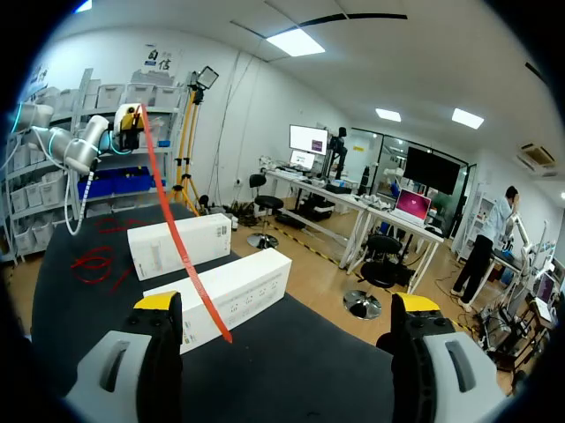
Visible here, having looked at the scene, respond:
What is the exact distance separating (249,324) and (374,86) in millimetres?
3686

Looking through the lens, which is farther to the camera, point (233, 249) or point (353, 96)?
point (353, 96)

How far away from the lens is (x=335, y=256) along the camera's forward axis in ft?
7.147

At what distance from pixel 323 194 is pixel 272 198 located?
0.575 metres

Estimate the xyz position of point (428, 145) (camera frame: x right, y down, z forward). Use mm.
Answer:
(4197, -2067, 4061)

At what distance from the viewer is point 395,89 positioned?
7.325ft

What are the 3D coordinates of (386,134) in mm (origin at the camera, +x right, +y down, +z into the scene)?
(3019, -2473, 4717)

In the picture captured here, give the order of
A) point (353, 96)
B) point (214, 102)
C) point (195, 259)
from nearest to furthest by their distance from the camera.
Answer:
point (195, 259) < point (214, 102) < point (353, 96)

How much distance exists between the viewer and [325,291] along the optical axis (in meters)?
1.568

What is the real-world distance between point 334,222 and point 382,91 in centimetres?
270.8

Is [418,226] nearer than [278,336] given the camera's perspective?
No

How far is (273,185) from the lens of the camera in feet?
9.241

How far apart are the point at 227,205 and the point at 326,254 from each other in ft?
5.903

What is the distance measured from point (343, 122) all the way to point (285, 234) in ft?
14.804

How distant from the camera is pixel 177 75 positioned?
1.557m

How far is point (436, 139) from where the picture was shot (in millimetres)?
3549

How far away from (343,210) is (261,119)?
2513mm

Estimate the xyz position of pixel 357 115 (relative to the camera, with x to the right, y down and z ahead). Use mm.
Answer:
(2058, -2961, 4640)

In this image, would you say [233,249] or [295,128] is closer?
[233,249]

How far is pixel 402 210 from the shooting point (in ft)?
5.434

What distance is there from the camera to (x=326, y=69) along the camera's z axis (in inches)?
93.07

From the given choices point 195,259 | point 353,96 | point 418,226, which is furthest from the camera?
point 353,96

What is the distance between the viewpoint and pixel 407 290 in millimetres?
1644
